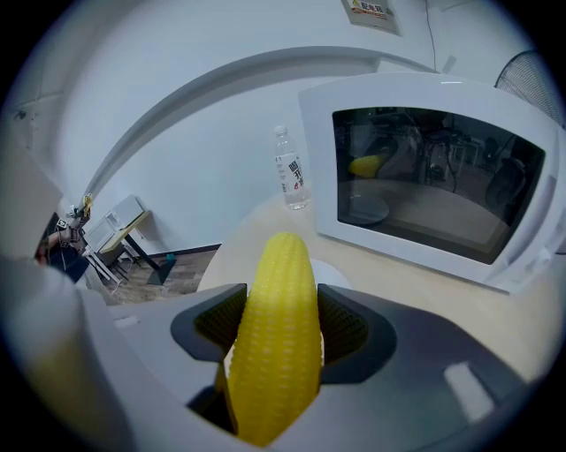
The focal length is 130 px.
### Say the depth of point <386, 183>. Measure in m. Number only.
0.142

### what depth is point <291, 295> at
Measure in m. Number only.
0.072

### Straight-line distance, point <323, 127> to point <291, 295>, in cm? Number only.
18.8

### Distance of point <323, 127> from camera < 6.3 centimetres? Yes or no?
no

